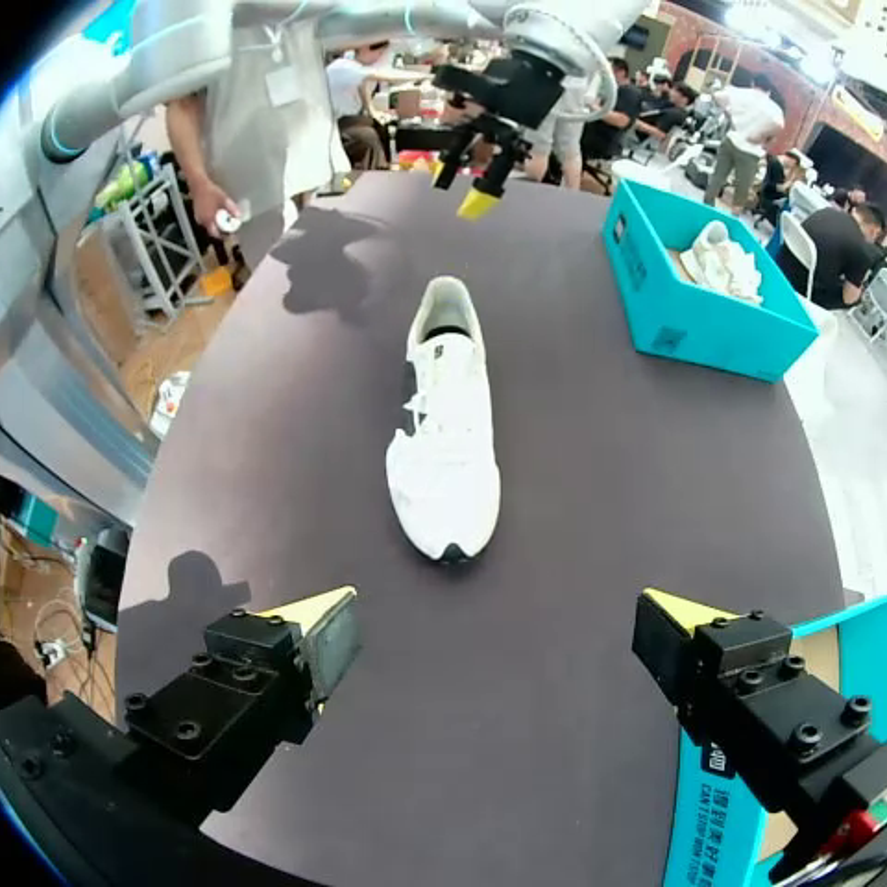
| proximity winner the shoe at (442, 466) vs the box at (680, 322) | the shoe |
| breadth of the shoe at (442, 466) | 8.3 centimetres |
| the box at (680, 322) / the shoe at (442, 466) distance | 38.4 centimetres |
